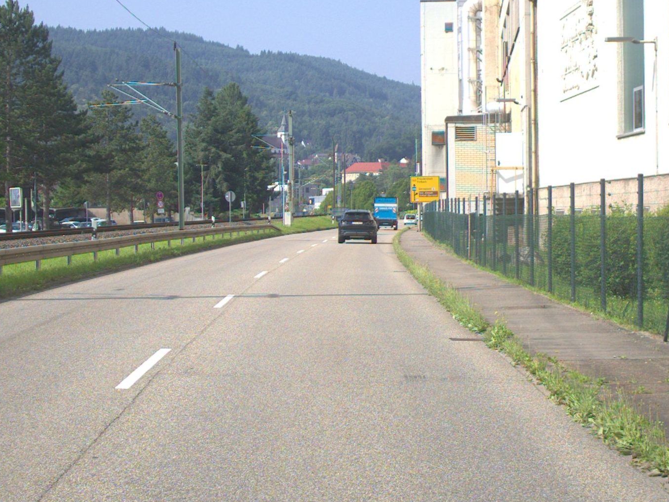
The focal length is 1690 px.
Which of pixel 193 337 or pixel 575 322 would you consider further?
pixel 575 322

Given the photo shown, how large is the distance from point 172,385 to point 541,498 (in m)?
6.07

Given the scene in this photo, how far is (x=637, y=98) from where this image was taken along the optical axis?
4182 centimetres

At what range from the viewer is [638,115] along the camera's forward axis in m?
41.8

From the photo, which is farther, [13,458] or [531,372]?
[531,372]

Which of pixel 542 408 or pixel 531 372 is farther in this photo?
pixel 531 372

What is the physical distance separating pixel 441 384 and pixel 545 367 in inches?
52.2

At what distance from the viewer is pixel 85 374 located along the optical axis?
1567 centimetres

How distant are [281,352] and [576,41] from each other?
33025mm

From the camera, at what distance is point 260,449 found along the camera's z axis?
11.0 metres

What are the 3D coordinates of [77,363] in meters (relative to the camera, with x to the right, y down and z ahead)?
(-2.55, 1.11, 16.72)

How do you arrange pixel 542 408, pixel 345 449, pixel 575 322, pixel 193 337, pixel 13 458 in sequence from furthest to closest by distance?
pixel 575 322
pixel 193 337
pixel 542 408
pixel 345 449
pixel 13 458

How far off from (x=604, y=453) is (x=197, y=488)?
303cm

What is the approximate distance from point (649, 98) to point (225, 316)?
19.3 metres

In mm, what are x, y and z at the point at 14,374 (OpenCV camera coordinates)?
(-2957, 1135, 15594)

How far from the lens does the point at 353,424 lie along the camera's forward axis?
12.3m

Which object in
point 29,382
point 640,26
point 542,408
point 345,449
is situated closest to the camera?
point 345,449

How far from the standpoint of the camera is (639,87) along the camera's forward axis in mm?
41827

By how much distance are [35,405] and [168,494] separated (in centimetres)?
430

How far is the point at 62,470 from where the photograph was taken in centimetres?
994

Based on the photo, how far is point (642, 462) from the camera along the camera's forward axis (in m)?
10.7

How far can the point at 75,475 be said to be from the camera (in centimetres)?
981

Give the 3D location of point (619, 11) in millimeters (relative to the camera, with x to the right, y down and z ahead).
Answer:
(7299, -6087, 43218)
